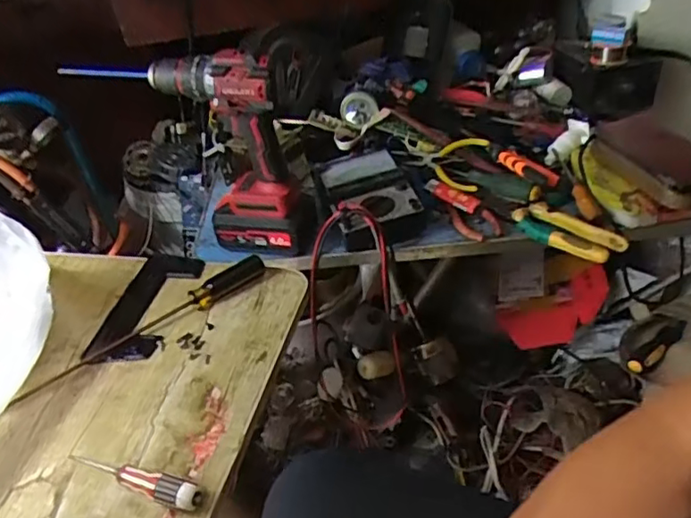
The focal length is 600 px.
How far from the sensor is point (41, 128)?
93.7 cm

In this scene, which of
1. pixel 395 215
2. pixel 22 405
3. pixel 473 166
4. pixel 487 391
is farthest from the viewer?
pixel 487 391

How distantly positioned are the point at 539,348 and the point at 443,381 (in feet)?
0.579

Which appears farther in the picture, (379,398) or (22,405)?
(379,398)

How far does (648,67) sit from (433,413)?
0.722 metres

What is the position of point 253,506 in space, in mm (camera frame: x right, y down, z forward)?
(-147, 395, 959)

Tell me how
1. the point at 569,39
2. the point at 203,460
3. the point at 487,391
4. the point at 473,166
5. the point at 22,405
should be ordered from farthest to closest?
the point at 569,39 → the point at 487,391 → the point at 473,166 → the point at 22,405 → the point at 203,460

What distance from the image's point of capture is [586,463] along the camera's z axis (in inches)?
14.78

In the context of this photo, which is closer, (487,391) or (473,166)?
(473,166)

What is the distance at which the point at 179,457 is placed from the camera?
0.544 meters

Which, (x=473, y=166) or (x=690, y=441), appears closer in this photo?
(x=690, y=441)

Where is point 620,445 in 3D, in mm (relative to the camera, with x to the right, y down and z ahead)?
(171, 116, 374)

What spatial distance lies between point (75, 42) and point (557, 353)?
3.471 feet

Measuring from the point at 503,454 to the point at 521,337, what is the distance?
0.193 metres

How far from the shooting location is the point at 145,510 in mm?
507

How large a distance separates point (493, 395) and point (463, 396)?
5.9 cm

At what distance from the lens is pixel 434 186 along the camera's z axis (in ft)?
2.798

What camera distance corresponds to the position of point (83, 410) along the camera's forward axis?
0.608 meters

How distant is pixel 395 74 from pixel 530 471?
0.674 meters

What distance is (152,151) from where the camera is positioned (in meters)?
1.208

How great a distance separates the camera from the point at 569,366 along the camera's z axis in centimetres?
105.7

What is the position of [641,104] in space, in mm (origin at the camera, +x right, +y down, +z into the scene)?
(526, -275, 1069)

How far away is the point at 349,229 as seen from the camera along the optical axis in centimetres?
75.1
